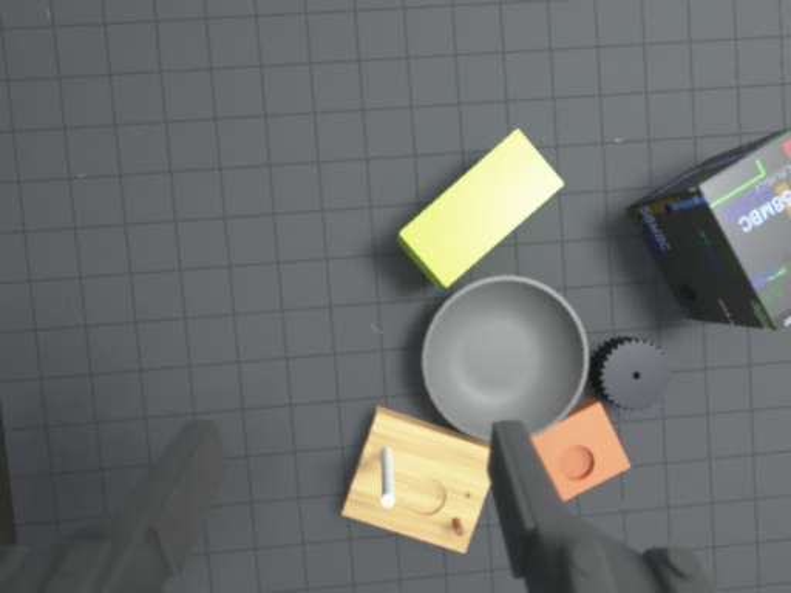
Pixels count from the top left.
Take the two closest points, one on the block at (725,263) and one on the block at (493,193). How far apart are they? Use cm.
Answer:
6.6
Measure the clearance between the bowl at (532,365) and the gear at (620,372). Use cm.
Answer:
1.5
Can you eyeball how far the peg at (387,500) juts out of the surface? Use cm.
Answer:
6.2
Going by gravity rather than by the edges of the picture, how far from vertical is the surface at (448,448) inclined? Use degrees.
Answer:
90
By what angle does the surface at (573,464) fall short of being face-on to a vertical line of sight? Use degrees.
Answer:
0
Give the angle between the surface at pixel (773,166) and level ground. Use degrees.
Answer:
0
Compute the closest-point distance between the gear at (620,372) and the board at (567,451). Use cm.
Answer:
0.5
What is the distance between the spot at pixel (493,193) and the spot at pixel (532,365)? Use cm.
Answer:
12.6
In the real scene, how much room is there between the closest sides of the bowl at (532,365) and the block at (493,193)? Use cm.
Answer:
0.9
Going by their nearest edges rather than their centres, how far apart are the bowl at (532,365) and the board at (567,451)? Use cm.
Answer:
1.1
